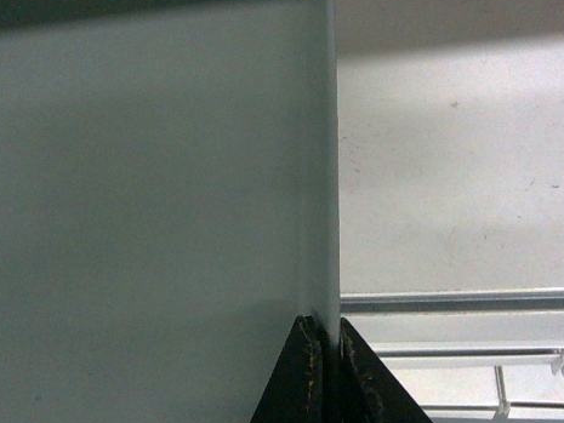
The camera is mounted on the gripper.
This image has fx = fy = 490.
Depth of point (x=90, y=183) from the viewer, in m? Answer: 0.132
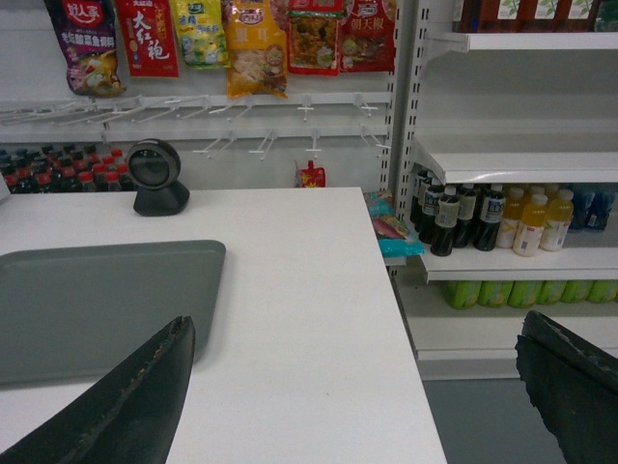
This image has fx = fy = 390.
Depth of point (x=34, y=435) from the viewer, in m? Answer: 0.060
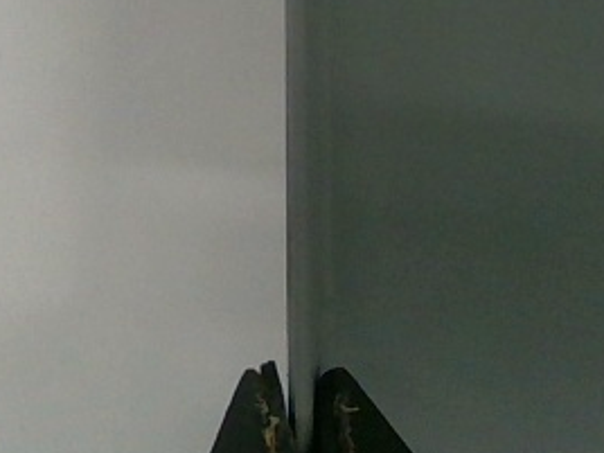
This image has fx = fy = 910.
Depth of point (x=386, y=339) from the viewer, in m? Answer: 0.114
